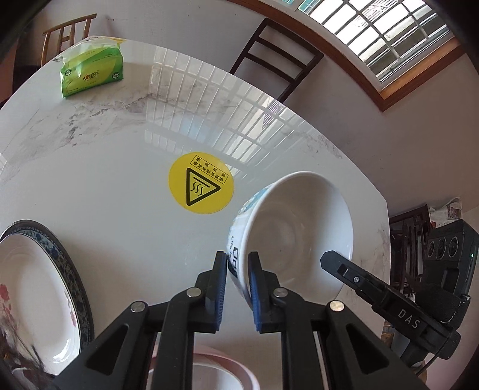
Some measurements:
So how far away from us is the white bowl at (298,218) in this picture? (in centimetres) 16.3 centimeters
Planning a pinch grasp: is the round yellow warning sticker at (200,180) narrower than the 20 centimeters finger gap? yes
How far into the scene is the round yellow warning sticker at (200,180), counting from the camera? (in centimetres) 25.3 centimeters
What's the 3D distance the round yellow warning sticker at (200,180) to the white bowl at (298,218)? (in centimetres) 14.9 centimeters
